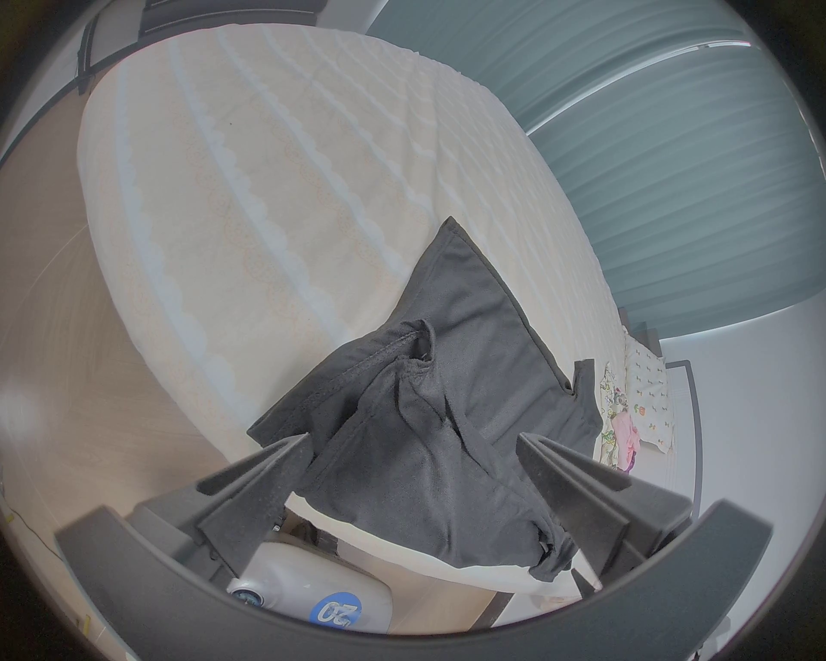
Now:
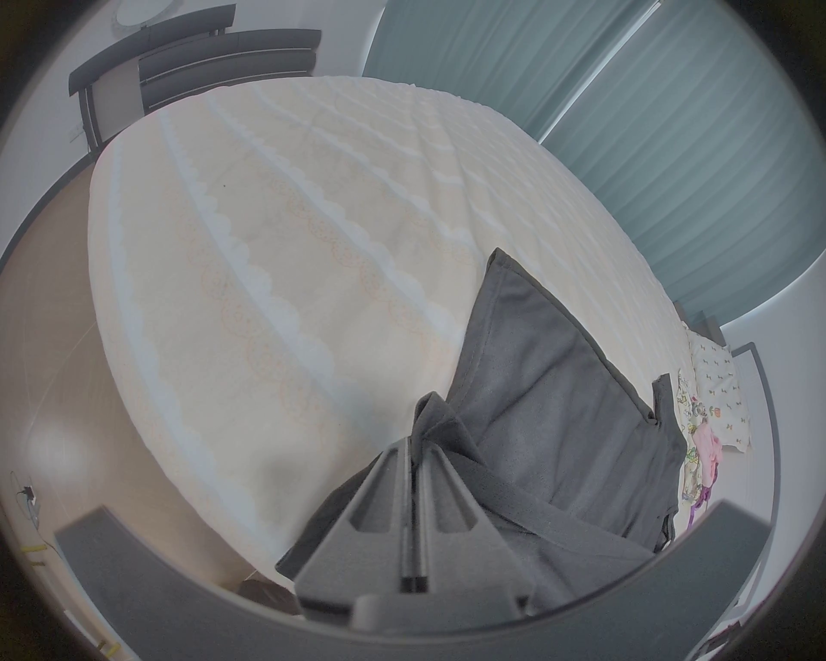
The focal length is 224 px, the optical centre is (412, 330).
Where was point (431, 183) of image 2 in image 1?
[407, 152]
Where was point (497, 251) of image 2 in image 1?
[450, 219]
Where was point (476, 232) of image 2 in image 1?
[436, 200]
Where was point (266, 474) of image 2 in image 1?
[248, 352]
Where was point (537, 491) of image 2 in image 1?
[454, 404]
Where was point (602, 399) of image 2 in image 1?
[520, 354]
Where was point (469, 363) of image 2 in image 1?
[410, 294]
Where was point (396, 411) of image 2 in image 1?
[351, 317]
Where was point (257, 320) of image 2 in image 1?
[253, 237]
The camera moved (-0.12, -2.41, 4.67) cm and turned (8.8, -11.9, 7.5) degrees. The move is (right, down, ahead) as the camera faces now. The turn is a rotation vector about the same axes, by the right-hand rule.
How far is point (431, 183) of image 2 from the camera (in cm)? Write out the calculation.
Match in image 1: (407, 152)
Lens distortion: too large to triangulate
Depth ≈ 21.5 cm
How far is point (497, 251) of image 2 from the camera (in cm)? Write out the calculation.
Match in image 1: (450, 219)
Lens distortion: too large to triangulate
Depth ≈ 19.1 cm
